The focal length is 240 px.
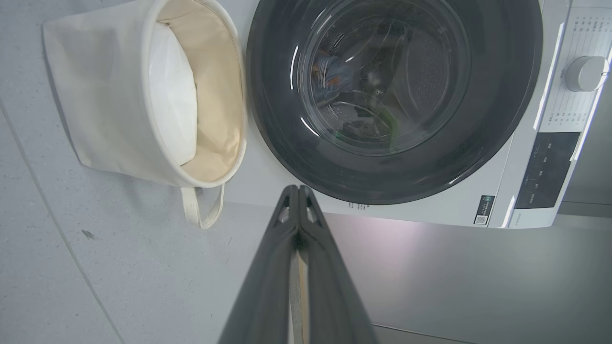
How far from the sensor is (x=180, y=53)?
0.315 meters

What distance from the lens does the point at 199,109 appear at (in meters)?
0.376

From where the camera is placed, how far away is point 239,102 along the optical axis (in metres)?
0.381

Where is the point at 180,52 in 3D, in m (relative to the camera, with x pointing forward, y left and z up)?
(0.317, 0.175, 0.160)

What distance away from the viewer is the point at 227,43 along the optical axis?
1.081ft

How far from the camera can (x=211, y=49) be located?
0.334 metres

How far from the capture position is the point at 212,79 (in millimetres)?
361

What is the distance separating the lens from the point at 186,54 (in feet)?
1.094

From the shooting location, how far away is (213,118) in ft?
1.262

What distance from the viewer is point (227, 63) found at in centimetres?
35.1
